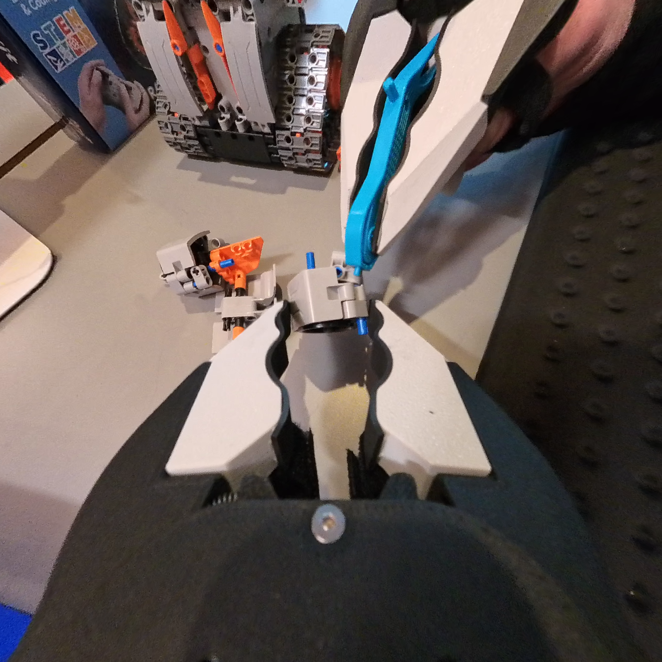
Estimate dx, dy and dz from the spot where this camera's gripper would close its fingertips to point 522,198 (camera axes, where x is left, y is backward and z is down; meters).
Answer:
(-0.149, -0.064, -0.088)

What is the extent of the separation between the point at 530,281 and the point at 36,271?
14.79 inches

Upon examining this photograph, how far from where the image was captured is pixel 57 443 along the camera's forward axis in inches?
7.03

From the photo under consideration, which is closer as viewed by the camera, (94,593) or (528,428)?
(94,593)

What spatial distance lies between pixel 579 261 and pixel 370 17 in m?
0.172

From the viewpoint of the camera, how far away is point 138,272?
227 millimetres

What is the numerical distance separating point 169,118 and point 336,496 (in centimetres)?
32.0

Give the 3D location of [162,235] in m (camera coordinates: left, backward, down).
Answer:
(0.146, -0.241, -0.083)

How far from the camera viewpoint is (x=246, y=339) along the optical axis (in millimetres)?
103

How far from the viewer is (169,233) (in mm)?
241

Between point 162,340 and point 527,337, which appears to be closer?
point 527,337

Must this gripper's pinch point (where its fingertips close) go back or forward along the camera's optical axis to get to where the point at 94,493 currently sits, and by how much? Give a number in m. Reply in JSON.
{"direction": "back", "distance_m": 0.094}

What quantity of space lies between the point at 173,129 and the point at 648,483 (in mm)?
390

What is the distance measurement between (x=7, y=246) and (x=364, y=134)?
1.082ft

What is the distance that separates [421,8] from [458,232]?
0.124m

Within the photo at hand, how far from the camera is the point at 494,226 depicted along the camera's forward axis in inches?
8.19

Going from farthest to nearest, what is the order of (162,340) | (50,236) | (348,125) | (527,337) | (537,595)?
(50,236) > (162,340) > (527,337) > (348,125) > (537,595)

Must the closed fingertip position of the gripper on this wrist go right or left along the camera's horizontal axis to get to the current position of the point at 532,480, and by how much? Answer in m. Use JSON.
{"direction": "right", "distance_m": 0.043}

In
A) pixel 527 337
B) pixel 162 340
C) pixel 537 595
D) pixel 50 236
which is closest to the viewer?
pixel 537 595

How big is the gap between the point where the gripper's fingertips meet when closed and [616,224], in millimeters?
188

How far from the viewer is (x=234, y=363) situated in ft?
0.300

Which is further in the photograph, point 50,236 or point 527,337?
point 50,236

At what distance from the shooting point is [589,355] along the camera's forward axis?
14.6 centimetres

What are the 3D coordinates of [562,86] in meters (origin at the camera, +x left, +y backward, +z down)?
(-0.121, -0.145, -0.128)

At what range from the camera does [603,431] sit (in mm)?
131

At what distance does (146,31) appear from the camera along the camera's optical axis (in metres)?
0.184

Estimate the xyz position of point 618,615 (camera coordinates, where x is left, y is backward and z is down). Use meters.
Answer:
(-0.044, -0.042, 0.043)
